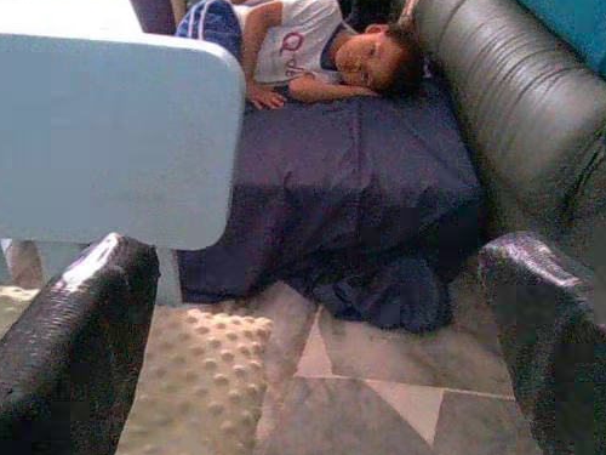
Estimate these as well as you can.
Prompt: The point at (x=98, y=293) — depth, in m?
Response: 0.073 m

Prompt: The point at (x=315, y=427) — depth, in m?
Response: 0.818 m

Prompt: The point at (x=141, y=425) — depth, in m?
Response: 0.376 m

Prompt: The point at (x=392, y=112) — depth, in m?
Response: 1.077 m

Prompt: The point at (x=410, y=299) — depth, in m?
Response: 0.951 m

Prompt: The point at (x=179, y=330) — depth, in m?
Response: 0.447 m

